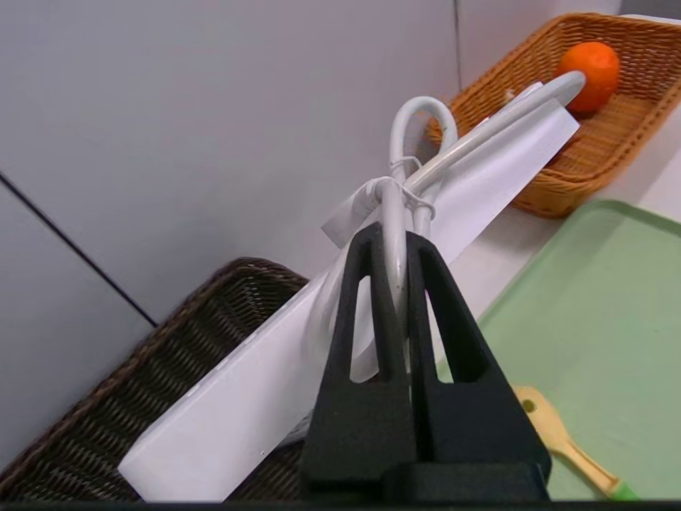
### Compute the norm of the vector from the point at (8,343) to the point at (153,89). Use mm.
Around 190 mm, point to point.

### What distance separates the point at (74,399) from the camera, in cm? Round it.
The depth is 35 cm.

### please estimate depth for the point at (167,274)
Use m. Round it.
It's roughly 0.36 m from the lens.

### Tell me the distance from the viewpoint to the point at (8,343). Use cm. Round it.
Looks like 30 cm.

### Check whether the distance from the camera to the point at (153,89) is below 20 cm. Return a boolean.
False

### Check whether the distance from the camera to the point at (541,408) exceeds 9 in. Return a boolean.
True

